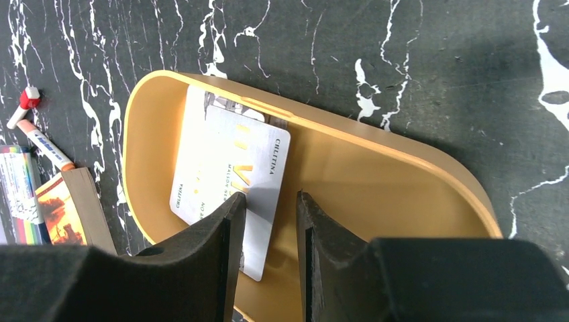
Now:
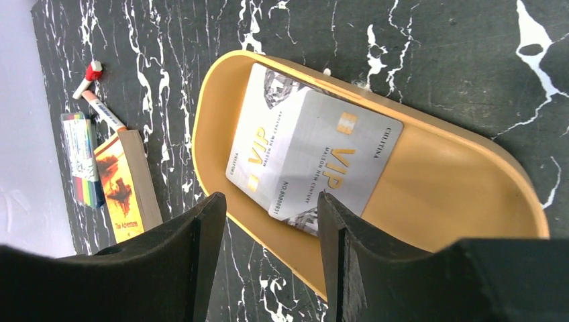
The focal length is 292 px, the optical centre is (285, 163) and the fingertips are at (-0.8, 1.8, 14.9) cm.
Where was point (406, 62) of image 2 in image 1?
[404, 104]
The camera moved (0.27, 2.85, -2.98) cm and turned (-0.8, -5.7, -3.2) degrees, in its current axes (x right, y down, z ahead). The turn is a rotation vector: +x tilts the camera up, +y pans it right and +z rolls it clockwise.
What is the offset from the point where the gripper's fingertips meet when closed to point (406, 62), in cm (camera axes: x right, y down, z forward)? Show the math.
Same point in image 1: (404, 104)
Lens distortion: small
Without the rotation = (404, 104) rotated by (0.8, 5.7, 3.2) degrees = (443, 105)
Shift in y = 105 − 62 = 43 px
Pixels from centre = 105 − 163 = -58 px
Depth = (focal length × move down − pixels from centre × move ahead) / shift = (292 × 2.85 − (-58) × (-2.98)) / 43 = (832.2 − 172.84) / 43 = 659.36 / 43 = 15.3 cm
Right of the camera = (x − centre x) × depth / focal length = (406 − 285) × 15.3 / 292 = 6.3 cm
Down from the camera = (y − centre y) × depth / focal length = (62 − 163) × 15.3 / 292 = -5.3 cm
From the fingertips = (right, down, depth) − fingertips = (6.3, -5.3, 15.3) − (-0.8, 1.8, 14.9) = (7.1, -7.1, 0.4) cm
If I closed now, would that point be between the fingertips? no
